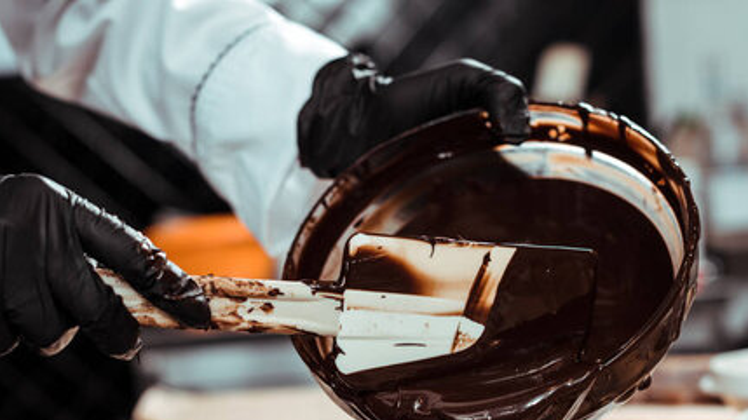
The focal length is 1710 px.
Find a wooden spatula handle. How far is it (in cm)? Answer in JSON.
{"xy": [244, 305], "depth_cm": 68.8}
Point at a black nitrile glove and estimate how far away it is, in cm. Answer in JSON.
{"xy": [394, 107], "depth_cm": 86.6}
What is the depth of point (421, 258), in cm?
70.9
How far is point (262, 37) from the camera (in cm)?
94.4
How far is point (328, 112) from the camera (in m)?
0.89
